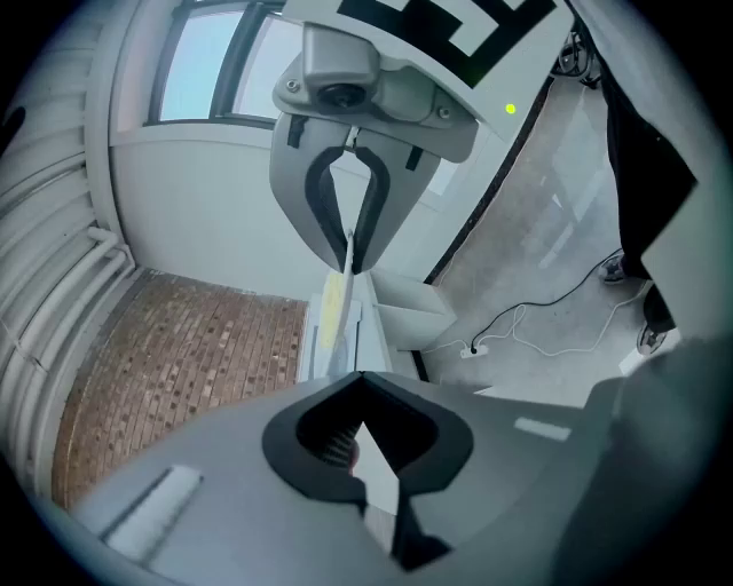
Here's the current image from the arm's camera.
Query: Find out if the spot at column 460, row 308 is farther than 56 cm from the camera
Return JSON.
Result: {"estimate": true}
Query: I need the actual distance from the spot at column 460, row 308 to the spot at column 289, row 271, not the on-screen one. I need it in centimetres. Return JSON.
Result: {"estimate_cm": 124.3}
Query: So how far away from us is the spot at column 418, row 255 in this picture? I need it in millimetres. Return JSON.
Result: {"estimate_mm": 1237}
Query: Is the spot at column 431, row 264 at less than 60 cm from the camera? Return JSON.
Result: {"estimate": false}
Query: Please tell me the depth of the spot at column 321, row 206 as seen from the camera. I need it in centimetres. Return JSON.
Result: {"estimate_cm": 9.7}
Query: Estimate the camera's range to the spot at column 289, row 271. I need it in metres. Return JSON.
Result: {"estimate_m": 1.171}
